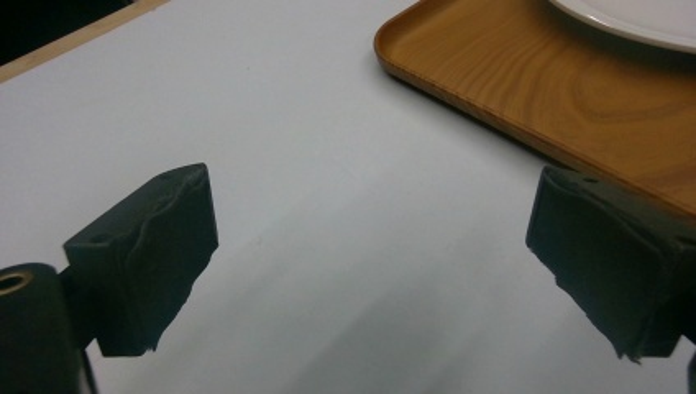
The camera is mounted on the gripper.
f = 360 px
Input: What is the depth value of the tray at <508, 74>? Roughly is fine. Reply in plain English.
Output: The tray at <508, 74> is at a depth of 19 cm.
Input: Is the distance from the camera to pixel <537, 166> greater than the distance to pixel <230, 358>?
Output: Yes.
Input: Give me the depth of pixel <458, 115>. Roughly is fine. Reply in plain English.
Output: From the viewpoint of this photo, pixel <458, 115> is 19 cm away.
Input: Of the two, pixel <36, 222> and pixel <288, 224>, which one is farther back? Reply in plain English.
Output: Checking pixel <36, 222> against pixel <288, 224>, the farther from the camera turns out to be pixel <36, 222>.
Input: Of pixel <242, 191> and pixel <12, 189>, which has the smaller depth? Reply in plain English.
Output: From the camera's viewpoint, the closer of pixel <242, 191> and pixel <12, 189> is pixel <242, 191>.
